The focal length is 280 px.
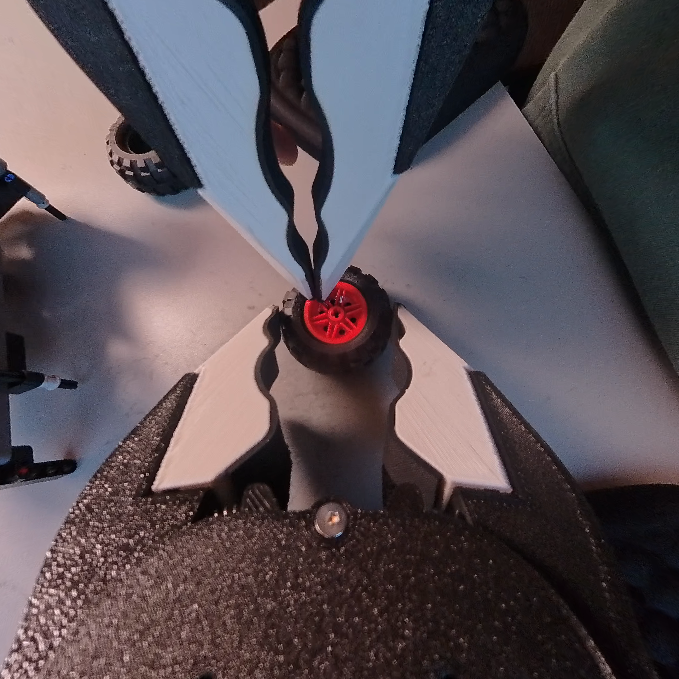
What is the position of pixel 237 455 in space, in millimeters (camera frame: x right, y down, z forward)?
(-24, 27, 67)

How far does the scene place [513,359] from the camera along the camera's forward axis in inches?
5.85

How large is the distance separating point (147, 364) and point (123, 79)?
135 millimetres

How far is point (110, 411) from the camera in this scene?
0.153m

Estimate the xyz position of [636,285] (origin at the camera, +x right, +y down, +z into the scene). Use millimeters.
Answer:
(147, -26, 141)

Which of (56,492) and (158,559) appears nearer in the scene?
(158,559)

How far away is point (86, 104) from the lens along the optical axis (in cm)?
21.5

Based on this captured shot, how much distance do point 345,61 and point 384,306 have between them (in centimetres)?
8.9

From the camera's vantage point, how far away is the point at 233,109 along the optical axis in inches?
2.67

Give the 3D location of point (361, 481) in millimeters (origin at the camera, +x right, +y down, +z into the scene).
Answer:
(11, 69, 138)

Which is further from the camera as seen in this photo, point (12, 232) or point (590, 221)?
point (12, 232)

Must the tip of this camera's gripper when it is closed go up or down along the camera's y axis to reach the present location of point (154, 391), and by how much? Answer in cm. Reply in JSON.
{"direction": "down", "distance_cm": 4.3}

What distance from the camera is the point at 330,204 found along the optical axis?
88 mm

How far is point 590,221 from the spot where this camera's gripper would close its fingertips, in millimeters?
157

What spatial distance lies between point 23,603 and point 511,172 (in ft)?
1.125

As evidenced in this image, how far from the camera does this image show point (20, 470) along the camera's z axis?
12.0 centimetres

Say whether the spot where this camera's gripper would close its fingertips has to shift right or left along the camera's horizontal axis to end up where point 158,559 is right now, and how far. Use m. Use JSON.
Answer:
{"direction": "left", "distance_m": 0.030}

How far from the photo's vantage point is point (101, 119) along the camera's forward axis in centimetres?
21.0

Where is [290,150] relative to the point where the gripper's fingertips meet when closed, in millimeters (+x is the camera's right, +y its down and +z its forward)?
(-24, -77, -14)

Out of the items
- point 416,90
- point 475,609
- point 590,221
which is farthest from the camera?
point 590,221

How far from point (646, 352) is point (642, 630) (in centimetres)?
11.7

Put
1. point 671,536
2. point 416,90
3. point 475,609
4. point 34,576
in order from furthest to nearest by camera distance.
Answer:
point 34,576
point 671,536
point 416,90
point 475,609

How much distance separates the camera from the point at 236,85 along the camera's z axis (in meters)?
0.064

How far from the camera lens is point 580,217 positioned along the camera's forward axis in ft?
0.549

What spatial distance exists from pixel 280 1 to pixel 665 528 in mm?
409

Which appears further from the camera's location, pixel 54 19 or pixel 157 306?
pixel 157 306

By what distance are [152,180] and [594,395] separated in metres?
0.272
